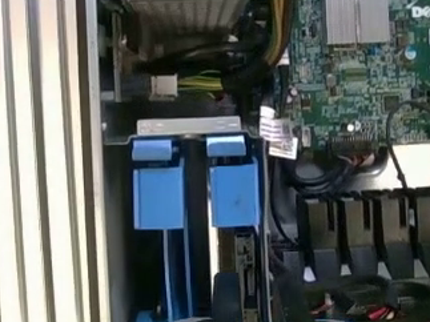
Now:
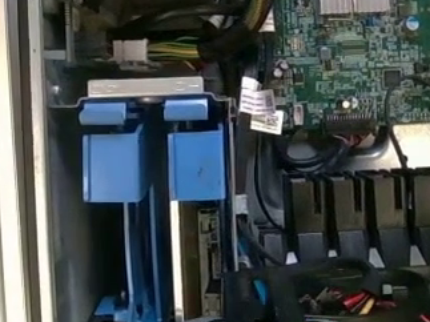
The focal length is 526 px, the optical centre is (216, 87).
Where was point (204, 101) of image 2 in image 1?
[241, 138]
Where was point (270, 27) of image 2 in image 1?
[286, 60]
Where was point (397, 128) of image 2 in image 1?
[396, 149]
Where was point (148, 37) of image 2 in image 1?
[177, 72]
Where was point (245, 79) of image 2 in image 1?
[263, 108]
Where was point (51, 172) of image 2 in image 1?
[107, 204]
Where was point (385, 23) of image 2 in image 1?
[385, 52]
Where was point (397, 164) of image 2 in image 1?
[398, 183]
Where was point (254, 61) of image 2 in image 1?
[271, 91]
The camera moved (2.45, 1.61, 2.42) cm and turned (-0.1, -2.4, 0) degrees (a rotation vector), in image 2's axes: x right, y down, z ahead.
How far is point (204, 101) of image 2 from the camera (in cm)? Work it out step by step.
Match in image 1: (241, 138)
Lens distortion: small
Without the rotation = (241, 138) rotated by (0.1, 2.4, 0) degrees = (263, 137)
Parallax in x = 263 - 204 = 59 px
Pixels from centre = 263 - 216 = 47 px
Depth = (focal length × move right - pixels from centre × move ahead) / parallax = (526 × 2.45 - 47 × 2.42) / 59 = (1288.7 - 113.74) / 59 = 1174.96 / 59 = 19.9 cm
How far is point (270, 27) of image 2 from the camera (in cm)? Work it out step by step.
Match in image 1: (286, 60)
Lens distortion: small
Without the rotation = (286, 60) rotated by (0.1, 2.4, 0) degrees = (309, 59)
Parallax in x = 309 - 270 = 39 px
Pixels from centre = 309 - 216 = 93 px
Depth = (focal length × move right - pixels from centre × move ahead) / parallax = (526 × 2.45 - 93 × 2.42) / 39 = (1288.7 - 225.06) / 39 = 1063.64 / 39 = 27.3 cm
